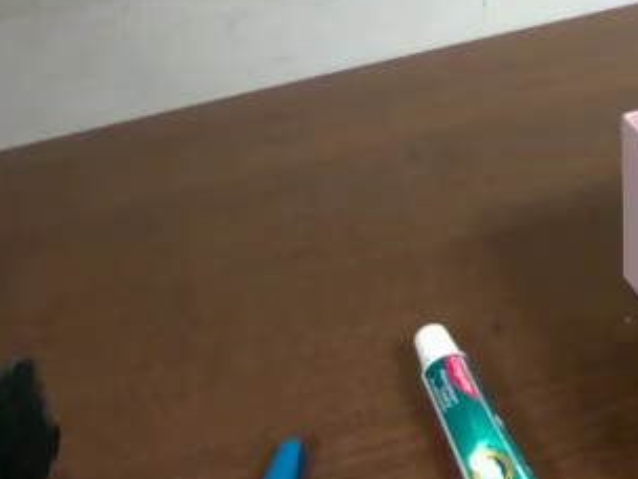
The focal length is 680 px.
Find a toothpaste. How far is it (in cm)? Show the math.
Position in the image: (496, 463)
Endpoints: (453, 450), (500, 422)
Size in the image = √((500 − 453)² + (450 − 422)²) = 55 px
Physical size ≈ 2.0 cm
Distance = focal length × physical size ÷ size in the image = 680 × 2.0 ÷ 55 = 24.7 cm
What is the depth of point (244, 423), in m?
0.303
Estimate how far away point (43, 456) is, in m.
0.094
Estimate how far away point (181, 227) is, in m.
0.448
